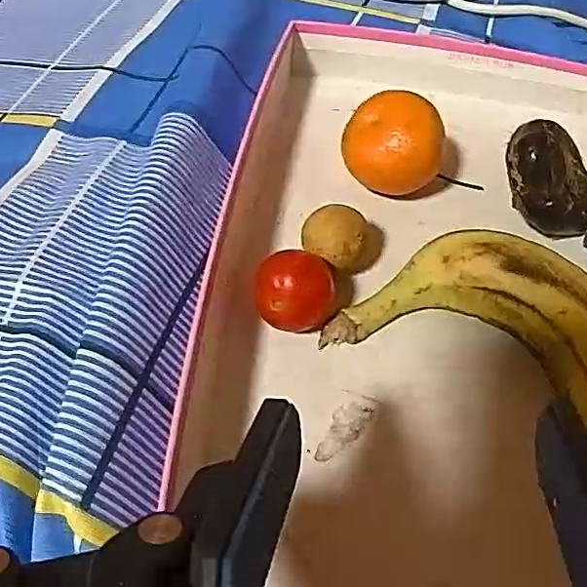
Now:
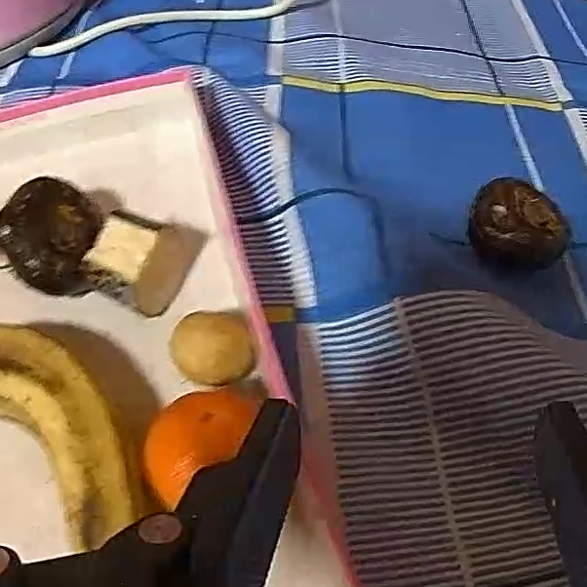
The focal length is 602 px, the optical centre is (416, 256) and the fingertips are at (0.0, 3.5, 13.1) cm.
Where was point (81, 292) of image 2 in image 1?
[565, 235]
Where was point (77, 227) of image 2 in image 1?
[580, 178]
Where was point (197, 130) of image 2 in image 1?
out of view
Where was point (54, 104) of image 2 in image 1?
[515, 59]
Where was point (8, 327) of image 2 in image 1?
[523, 240]
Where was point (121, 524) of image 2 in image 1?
out of view
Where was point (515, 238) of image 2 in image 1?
out of view
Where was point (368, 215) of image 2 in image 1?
out of view
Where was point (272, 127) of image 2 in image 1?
out of view
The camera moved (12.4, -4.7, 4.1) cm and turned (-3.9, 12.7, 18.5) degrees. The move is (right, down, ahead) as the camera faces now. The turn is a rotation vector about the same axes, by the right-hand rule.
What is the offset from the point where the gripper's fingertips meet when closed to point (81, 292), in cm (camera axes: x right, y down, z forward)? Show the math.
Match in image 1: (565, 235)
Lens distortion: too large to triangulate
Depth: about 19.9 cm
Right of the camera: about -12.5 cm
Down from the camera: about 1.3 cm
From the fingertips = (right, down, depth) - fingertips = (-12.5, 1.3, 19.9) - (0.0, 3.5, 13.1) = (-12.5, -2.2, 6.8) cm
Between the fingers? no
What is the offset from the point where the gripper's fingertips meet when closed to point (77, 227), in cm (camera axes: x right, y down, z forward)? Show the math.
Match in image 1: (580, 178)
Lens distortion: too large to triangulate
Depth: about 19.8 cm
Right of the camera: about -12.6 cm
Down from the camera: about -1.1 cm
From the fingertips = (right, down, depth) - fingertips = (-12.6, -1.1, 19.8) - (0.0, 3.5, 13.1) = (-12.6, -4.6, 6.7) cm
Between the fingers? no
